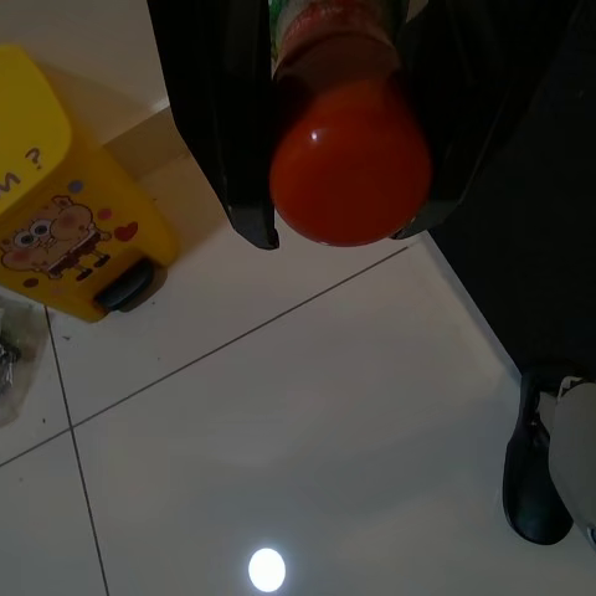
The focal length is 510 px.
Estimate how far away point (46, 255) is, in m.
0.496
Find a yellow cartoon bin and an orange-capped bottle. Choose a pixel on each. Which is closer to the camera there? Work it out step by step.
Yellow cartoon bin: pixel (6, 195), depth: about 41.7 cm
Orange-capped bottle: pixel (352, 158), depth: about 6.8 cm
Comparison: 6.8 < 41.7
Closer to the camera: orange-capped bottle
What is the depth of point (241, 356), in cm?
63.6
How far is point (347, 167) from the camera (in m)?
0.068
